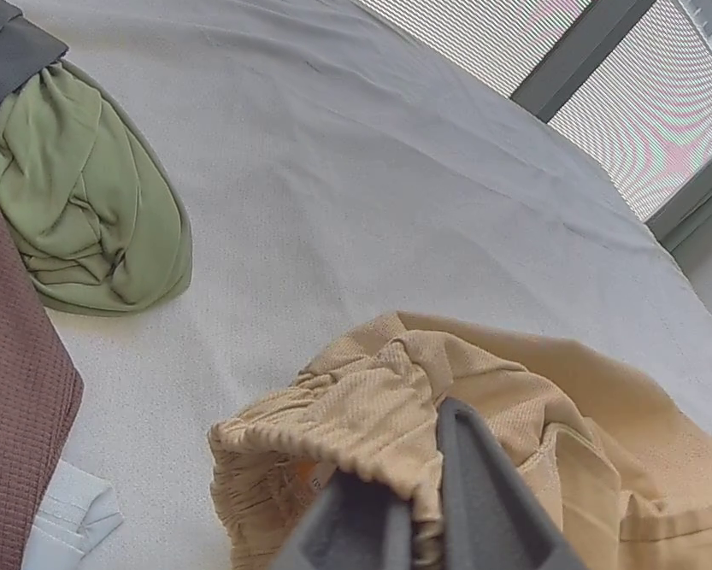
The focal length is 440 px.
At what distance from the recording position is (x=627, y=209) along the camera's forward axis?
120.6cm

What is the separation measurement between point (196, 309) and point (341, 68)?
43.9cm

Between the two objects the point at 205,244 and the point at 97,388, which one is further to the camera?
the point at 205,244

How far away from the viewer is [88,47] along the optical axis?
0.278 metres

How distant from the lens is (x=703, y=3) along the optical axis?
3.354 ft

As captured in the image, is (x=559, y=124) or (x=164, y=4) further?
(x=559, y=124)

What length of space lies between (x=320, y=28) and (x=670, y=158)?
170.5 centimetres

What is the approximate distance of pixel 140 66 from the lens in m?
0.305

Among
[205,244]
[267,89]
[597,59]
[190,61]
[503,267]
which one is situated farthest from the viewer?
[597,59]

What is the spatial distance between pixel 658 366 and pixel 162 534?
602 mm

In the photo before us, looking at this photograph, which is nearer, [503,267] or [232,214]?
[232,214]

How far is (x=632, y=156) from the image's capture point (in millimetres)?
1523

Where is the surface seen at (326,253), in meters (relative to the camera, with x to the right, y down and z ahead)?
(-0.021, -0.022, 0.316)

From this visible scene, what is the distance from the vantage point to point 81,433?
6.60 inches

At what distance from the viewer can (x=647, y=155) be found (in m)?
1.526

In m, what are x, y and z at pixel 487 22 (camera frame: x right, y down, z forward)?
(0.397, -0.794, 1.153)

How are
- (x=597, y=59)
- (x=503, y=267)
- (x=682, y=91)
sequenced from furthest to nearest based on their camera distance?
(x=682, y=91), (x=597, y=59), (x=503, y=267)

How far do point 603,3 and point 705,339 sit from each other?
108.6 centimetres

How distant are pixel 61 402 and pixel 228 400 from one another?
0.076 m

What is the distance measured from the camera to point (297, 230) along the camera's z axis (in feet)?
1.023

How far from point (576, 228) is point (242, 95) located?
598mm

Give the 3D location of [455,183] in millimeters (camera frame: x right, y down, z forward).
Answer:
(122, -124, 527)

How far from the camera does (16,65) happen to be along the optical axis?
7.26 inches
